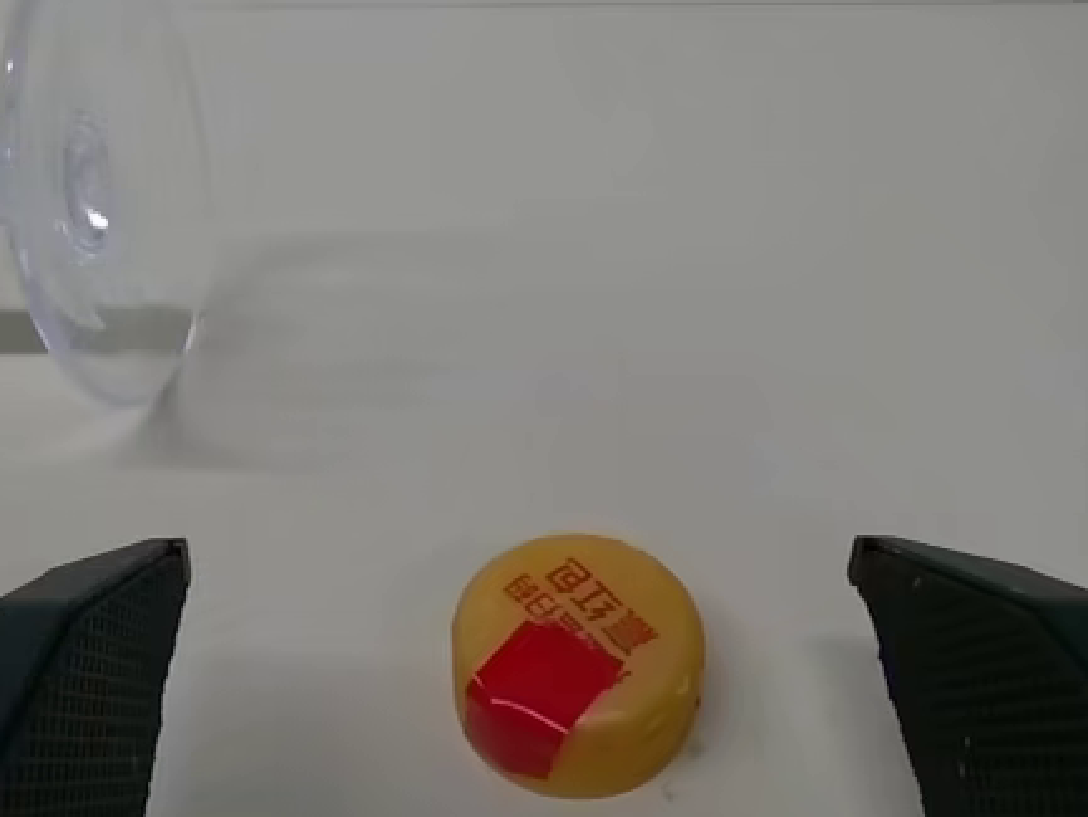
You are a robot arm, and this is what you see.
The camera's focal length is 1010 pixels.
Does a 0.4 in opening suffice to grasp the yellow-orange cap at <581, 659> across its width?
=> no
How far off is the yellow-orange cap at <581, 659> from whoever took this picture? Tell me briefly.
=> In this image, the depth of the yellow-orange cap at <581, 659> is roughly 4.2 in.
